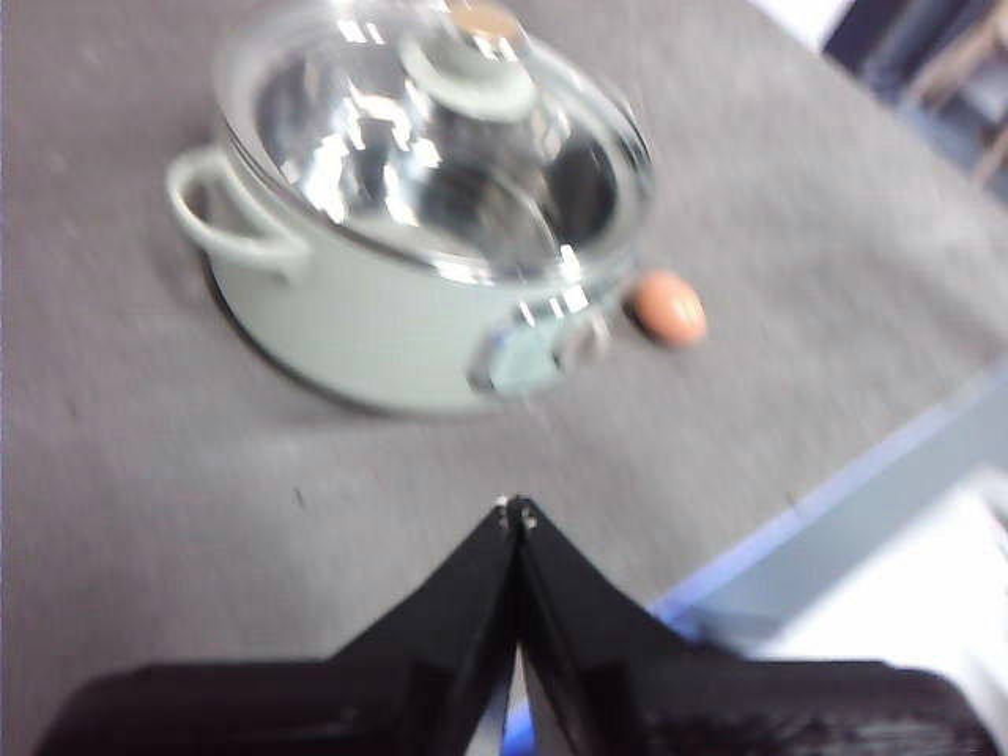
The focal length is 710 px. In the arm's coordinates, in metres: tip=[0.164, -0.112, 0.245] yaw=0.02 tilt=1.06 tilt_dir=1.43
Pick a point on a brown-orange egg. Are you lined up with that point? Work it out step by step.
Brown-orange egg: pixel (667, 303)
Where the gripper would land if it went straight down: below the picture
Gap right in the picture ≈ 0.181 m
Gap up in the picture ≈ 0.319 m
Picture right, in the arm's axes = (cos(yaw), sin(yaw)) = (cos(0.02), sin(0.02)) = (1.000, 0.020)
Picture up, in the arm's axes = (-sin(yaw), cos(yaw)) = (-0.020, 1.000)
Move = gap right × picture right + gap up × picture up = 0.181 × (1.000, 0.020) + 0.319 × (-0.020, 1.000) = (0.175, 0.323) m
New position = tip + move = (0.164, -0.112) + (0.175, 0.323) = (0.339, 0.211) m
Distance to move = √(0.175² + 0.323²) = 0.367 m
Lined up (within 0.02 m)? 0.367 ≥ 0.02, so no
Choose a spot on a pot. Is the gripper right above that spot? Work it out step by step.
Pot: pixel (429, 192)
Where the gripper would land if it went straight down: below the picture
Gap right in the picture ≈ -0.006 m
Gap up in the picture ≈ 0.357 m
Picture right, in the arm's axes = (cos(yaw), sin(yaw)) = (cos(0.02), sin(0.02)) = (1.000, 0.020)
Picture up, in the arm's axes = (-sin(yaw), cos(yaw)) = (-0.020, 1.000)
Move = gap right × picture right + gap up × picture up = -0.006 × (1.000, 0.020) + 0.357 × (-0.020, 1.000) = (-0.013, 0.357) m
New position = tip + move = (0.164, -0.112) + (-0.013, 0.357) = (0.151, 0.245) m
Distance to move = √((-0.013)² + 0.357²) = 0.357 m
Lined up (within 0.02 m)? 0.357 ≥ 0.02, so no
